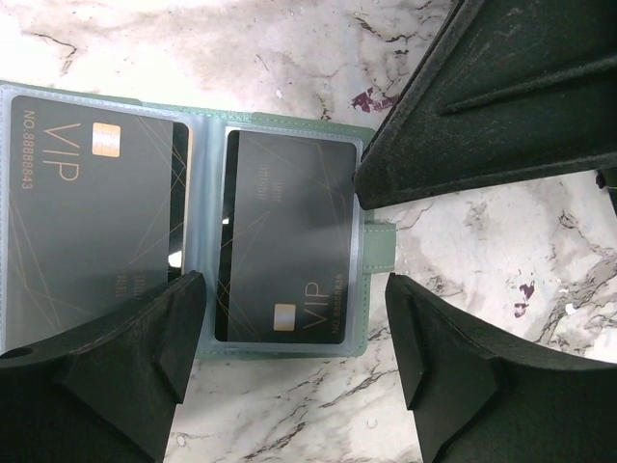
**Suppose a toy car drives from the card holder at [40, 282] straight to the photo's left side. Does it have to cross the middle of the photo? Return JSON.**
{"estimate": "no"}

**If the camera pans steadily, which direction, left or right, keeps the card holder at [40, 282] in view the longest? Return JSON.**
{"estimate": "left"}

